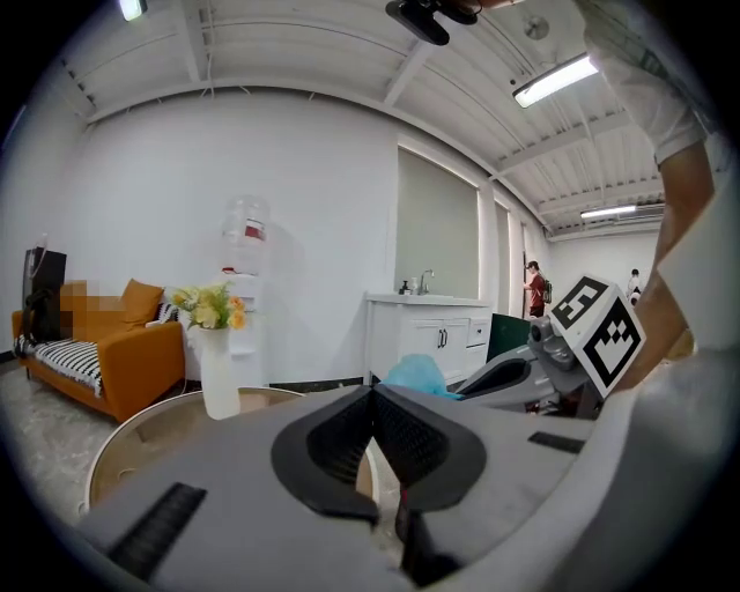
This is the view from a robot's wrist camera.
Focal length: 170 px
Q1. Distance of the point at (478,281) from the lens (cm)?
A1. Its depth is about 222.5 cm.

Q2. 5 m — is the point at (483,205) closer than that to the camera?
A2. Yes.

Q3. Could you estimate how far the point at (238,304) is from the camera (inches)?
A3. Roughly 13.4 in.

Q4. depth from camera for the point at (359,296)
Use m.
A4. 1.419 m from the camera.

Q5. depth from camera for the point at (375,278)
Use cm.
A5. Estimated at 147.4 cm.

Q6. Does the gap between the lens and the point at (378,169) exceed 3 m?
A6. No.

